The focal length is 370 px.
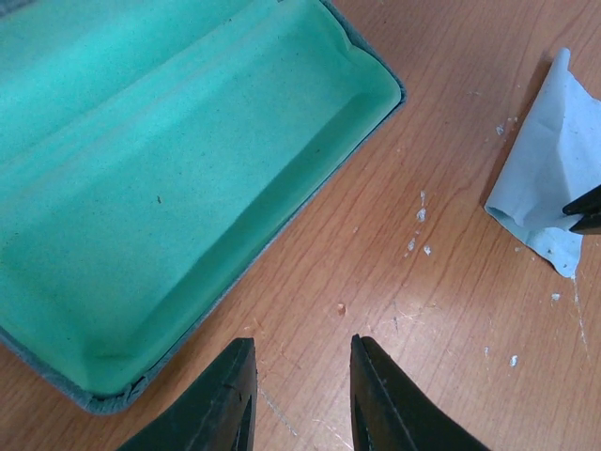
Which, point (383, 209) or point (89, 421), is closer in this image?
point (89, 421)

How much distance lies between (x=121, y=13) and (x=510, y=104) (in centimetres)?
20.6

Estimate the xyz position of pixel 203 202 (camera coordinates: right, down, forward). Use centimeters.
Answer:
(-3.4, -0.9, 13.2)

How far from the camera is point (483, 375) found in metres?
0.168

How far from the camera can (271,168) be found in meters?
0.145

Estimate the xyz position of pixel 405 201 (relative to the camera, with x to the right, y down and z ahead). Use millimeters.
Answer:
(50, -12, 170)

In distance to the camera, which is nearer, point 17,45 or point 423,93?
point 17,45

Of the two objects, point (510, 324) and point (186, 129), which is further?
point (510, 324)

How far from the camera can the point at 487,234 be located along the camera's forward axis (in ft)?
0.611

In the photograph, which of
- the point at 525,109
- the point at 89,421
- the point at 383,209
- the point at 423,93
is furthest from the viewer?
the point at 525,109

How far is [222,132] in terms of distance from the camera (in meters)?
0.140

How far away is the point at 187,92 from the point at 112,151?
0.115 feet

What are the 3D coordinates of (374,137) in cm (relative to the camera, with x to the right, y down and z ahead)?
(3.6, -4.1, 17.0)

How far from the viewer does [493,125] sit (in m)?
0.204

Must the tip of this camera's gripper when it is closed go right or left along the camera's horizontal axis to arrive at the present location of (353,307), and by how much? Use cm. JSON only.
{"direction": "right", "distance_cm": 2.1}

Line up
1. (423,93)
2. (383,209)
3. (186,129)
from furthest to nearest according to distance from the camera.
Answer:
(423,93), (383,209), (186,129)

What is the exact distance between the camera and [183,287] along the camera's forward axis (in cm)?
12.3

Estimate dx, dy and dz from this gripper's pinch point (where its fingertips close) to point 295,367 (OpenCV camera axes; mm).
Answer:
(-2, 17, 41)

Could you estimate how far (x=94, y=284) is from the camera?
0.373 feet

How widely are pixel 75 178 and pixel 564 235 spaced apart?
240 mm

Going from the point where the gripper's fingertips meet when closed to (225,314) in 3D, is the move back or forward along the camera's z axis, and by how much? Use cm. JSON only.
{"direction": "forward", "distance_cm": 3.5}

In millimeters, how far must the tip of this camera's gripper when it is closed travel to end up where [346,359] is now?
55

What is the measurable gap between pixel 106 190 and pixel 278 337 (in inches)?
3.08

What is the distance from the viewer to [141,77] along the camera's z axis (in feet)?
0.420

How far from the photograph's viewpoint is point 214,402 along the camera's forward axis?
0.207 ft

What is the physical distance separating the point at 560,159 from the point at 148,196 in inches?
8.43

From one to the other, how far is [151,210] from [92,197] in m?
0.018
